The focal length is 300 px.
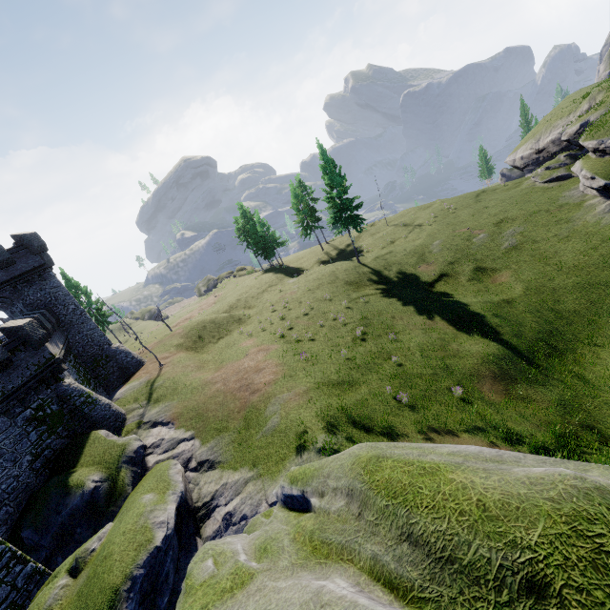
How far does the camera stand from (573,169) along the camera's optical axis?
3108cm

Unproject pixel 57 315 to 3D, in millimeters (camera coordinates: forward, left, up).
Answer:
(28422, 23048, -1021)

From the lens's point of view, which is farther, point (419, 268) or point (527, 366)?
point (419, 268)

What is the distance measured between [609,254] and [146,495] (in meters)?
35.5

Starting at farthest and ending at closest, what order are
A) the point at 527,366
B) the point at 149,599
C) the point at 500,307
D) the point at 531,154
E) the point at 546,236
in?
the point at 531,154 > the point at 546,236 > the point at 500,307 > the point at 527,366 > the point at 149,599

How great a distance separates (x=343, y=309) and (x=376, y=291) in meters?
5.42

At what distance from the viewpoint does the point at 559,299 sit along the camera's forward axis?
23781mm

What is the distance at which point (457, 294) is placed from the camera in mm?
28609

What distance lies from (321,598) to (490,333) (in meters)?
24.8

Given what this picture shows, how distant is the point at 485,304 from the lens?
25.7 metres

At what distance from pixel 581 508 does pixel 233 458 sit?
697 inches

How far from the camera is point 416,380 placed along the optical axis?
19.3 meters

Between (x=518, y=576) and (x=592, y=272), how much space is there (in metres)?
31.0

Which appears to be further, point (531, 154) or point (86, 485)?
point (531, 154)

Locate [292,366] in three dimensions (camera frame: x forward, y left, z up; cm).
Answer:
(2150, 91, -433)

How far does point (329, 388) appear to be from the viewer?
18.4 meters

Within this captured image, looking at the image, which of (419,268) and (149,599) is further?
(419,268)

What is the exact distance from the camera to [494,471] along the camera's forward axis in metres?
2.36

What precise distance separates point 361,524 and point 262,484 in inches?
515

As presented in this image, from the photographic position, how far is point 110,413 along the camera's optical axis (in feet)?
74.7

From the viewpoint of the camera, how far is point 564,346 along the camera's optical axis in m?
20.9

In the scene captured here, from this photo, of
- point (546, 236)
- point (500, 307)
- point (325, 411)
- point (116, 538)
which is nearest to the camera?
point (116, 538)

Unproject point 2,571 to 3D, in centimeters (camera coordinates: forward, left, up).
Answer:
(1267, 1257, -1107)
